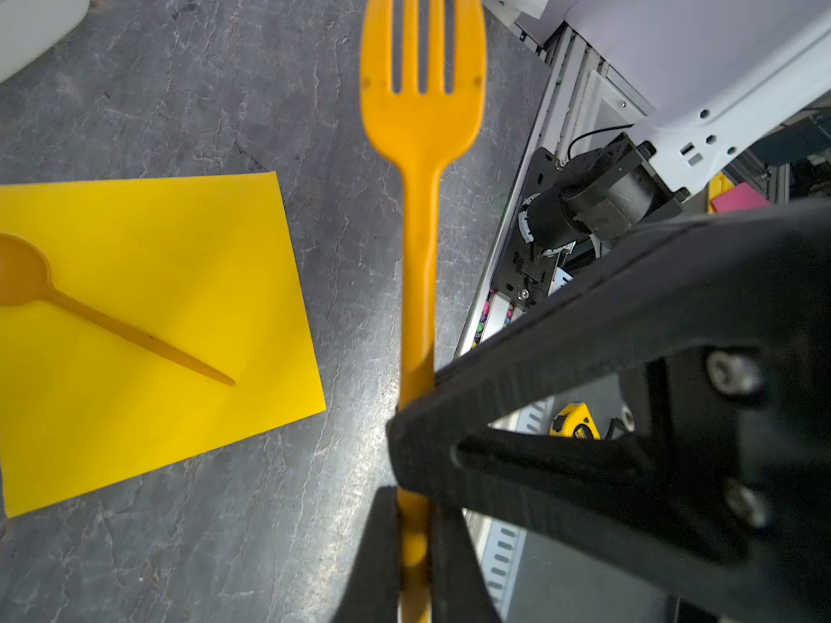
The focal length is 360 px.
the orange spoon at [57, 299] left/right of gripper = left
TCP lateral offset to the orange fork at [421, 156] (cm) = right by 0.4
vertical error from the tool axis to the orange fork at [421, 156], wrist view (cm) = up by 7.9
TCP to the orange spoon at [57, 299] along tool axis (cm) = 16.0
